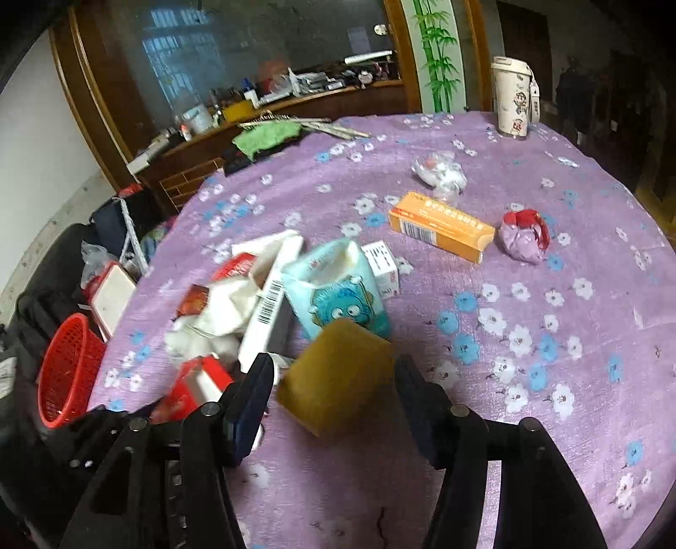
**need distance the surface at x=284, y=228 to the surface at x=387, y=193**
roughly 14 cm

**need distance the surface at x=410, y=437 to the surface at x=241, y=221**
roughly 34 cm

**need distance the surface at x=445, y=341 to the surface at x=403, y=498**
roughly 11 cm

**Say the depth of the surface at x=445, y=341.**
roughly 18 cm

**Looking at this photo, what's the depth of the surface at x=241, y=221?**
roughly 35 cm

**Which one's nearer, the surface at x=387, y=193 or the surface at x=403, y=498?**
the surface at x=403, y=498

